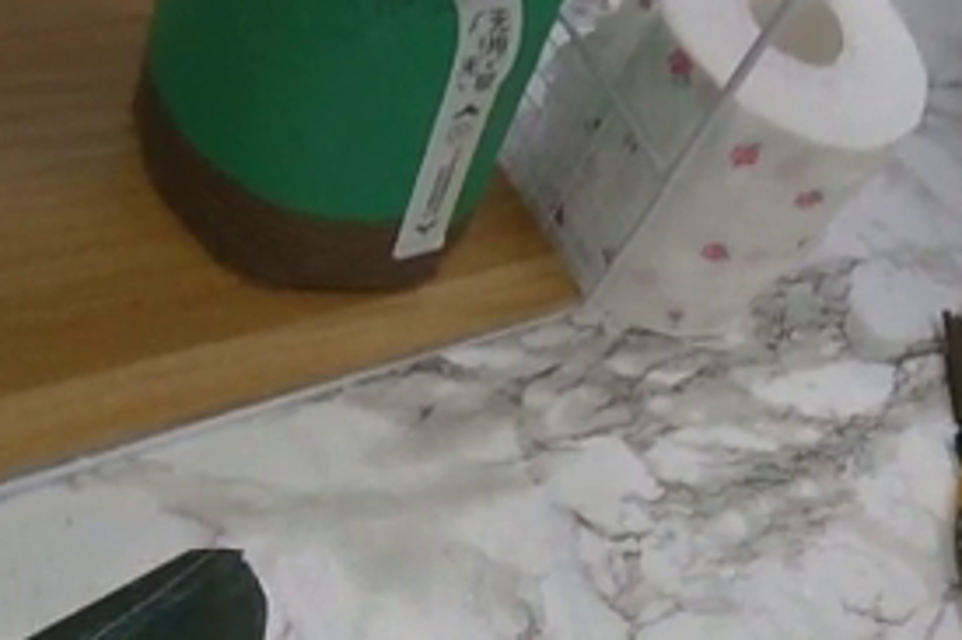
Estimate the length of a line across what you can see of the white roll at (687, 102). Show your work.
Physical span: about 10.3 cm
Edge pixels: (600, 29), (830, 223)
Apparent span = sqrt((830 - 600)^2 + (223 - 29)^2) = 301 px
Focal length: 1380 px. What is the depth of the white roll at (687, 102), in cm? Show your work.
Distance from the camera = focal length * physical span / apparent span = 1380 * 10.3 / 301 = 47.2 cm
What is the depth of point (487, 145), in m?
0.43
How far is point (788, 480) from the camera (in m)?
0.53
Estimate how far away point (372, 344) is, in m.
0.45
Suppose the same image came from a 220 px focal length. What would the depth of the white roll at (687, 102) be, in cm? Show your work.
Distance from the camera = focal length * physical span / apparent span = 220 * 10.3 / 301 = 7.5 cm
